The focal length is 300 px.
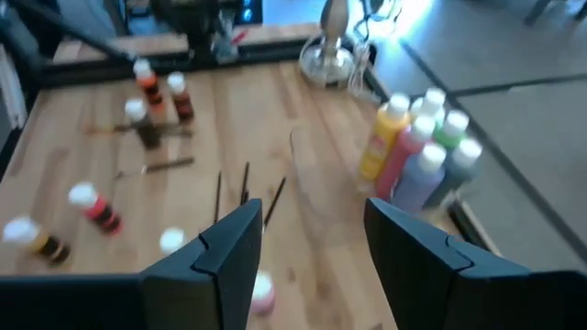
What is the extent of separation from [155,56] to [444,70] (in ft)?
7.085

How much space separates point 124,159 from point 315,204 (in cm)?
35.5

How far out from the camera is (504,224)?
1.438 metres

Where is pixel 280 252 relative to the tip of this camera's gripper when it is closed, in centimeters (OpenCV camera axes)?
(-2.7, 11.6, 33.6)

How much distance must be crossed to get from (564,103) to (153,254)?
2.677 metres

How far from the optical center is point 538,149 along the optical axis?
1.755 metres

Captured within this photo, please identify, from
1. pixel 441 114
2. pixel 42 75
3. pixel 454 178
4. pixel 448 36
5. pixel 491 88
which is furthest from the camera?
pixel 448 36

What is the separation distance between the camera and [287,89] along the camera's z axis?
68.3cm

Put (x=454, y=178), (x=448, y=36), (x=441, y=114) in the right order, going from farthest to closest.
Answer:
(x=448, y=36), (x=441, y=114), (x=454, y=178)

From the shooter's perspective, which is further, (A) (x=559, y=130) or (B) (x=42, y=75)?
(A) (x=559, y=130)

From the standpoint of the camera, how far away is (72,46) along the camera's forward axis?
0.755m

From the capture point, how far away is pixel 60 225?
1.505ft

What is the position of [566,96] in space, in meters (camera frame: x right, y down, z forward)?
(1.932, -0.464, 2.072)

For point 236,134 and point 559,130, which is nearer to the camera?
point 236,134

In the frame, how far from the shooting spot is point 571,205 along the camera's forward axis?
1518 mm

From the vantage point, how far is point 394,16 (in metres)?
2.662

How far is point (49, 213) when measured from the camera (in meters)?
0.470

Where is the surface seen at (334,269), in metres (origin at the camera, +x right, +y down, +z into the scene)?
(0.062, 0.155, 0.432)

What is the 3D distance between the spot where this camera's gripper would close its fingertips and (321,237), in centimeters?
36.8

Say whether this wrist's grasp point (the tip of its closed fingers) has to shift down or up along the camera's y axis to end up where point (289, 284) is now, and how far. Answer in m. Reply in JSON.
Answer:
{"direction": "down", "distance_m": 0.152}

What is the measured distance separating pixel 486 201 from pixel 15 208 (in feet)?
5.859

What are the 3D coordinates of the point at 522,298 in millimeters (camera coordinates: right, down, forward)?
(34, 20, 44)

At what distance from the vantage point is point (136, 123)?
0.504 metres

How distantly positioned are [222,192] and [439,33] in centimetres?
276.5

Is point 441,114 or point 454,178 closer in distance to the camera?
point 454,178

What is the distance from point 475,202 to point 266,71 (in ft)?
4.403

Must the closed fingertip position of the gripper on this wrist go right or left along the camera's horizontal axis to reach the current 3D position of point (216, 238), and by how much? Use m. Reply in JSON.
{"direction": "left", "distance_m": 0.029}
